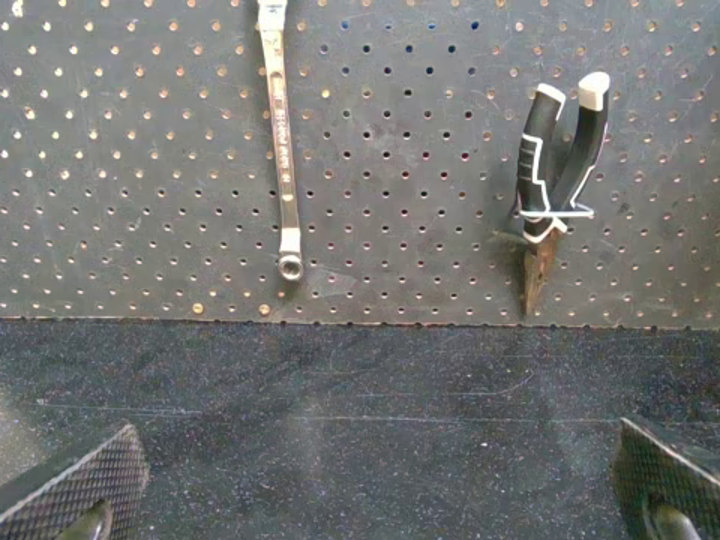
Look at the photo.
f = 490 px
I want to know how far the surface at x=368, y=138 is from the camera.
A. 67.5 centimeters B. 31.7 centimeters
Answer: B
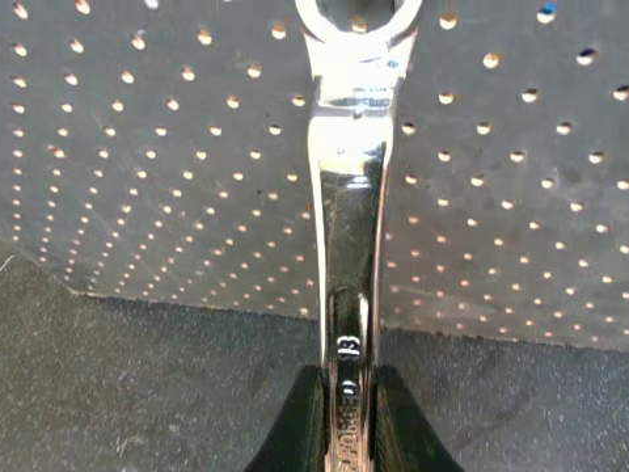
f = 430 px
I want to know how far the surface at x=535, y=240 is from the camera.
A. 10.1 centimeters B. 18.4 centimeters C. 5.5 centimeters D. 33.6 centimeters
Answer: B
